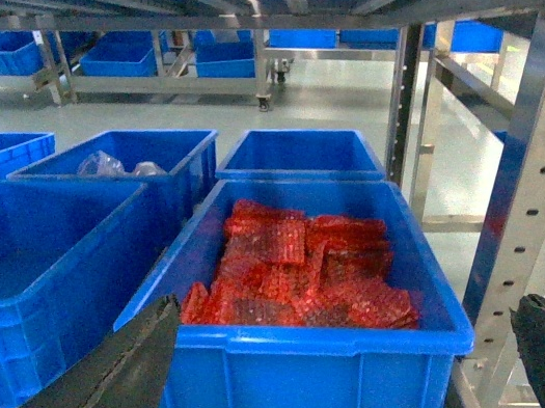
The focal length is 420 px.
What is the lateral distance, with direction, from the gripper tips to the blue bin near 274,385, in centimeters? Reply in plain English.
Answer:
It's 4 centimetres to the left.
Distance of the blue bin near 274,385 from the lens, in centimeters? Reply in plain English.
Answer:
Close to 42 centimetres.
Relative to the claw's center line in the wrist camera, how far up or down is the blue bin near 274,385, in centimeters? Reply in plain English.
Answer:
Moving 29 centimetres down aligns it.
